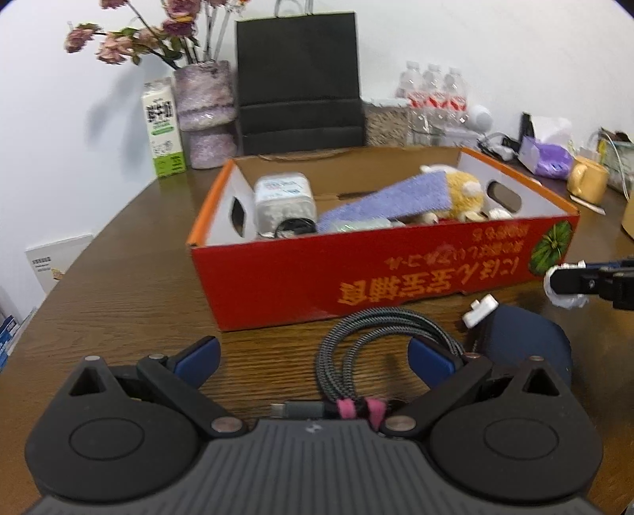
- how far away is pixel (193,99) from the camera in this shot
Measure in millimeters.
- Approximately 500 millimeters.
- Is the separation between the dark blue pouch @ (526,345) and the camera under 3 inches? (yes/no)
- No.
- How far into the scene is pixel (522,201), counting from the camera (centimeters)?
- Approximately 26.8 centimeters.
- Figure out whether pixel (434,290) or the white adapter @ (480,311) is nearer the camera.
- The white adapter @ (480,311).
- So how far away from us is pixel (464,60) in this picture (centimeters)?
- Approximately 57.9 centimeters.
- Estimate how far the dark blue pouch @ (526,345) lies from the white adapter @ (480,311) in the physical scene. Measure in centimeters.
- Approximately 4.5 centimeters.
